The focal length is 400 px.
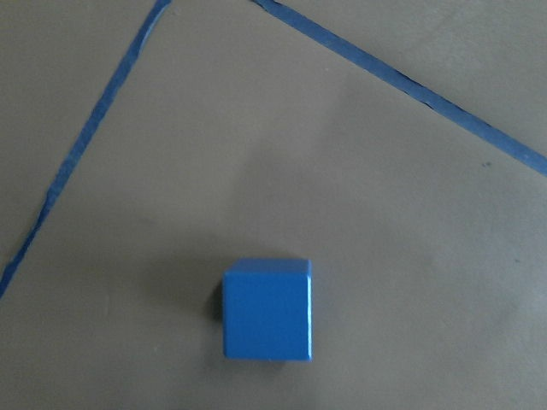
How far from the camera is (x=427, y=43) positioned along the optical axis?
0.26 meters

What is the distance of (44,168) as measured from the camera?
0.29 meters

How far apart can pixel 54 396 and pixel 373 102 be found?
312 millimetres

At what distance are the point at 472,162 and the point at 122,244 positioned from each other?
0.806 ft

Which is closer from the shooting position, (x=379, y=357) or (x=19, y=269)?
(x=379, y=357)

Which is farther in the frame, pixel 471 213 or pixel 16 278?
pixel 16 278

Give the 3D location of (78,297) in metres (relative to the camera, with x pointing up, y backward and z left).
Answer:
(-0.068, -0.287, 0.143)

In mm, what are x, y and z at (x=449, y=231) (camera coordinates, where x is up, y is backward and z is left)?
(-18, -260, -115)

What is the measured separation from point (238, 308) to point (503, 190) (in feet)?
0.61

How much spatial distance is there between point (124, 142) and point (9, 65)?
0.10 metres

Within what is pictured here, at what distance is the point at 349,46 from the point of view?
26.4 centimetres

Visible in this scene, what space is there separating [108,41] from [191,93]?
0.07 m

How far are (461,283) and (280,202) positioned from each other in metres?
0.13

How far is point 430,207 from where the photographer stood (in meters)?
0.26

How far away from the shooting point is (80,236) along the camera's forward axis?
0.29 metres

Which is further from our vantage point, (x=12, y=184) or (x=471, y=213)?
(x=12, y=184)

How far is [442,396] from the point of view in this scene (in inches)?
10.38

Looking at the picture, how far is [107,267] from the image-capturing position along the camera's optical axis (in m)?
0.28

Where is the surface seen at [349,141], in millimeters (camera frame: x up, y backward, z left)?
(42, -265, -51)

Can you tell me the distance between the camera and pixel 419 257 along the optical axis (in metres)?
0.26

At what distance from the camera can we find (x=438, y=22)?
0.26 meters
